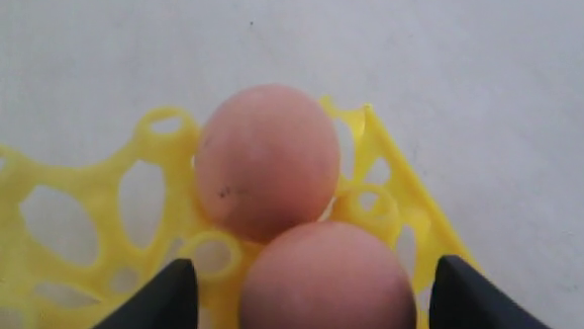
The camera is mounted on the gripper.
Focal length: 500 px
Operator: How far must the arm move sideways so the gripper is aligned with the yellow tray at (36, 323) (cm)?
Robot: Looks like 7.2 cm left.
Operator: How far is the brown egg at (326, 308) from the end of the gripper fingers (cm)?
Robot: The fingertips are 1.6 cm from the brown egg at (326, 308).
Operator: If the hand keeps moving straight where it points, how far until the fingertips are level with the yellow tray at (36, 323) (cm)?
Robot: 0.5 cm forward.
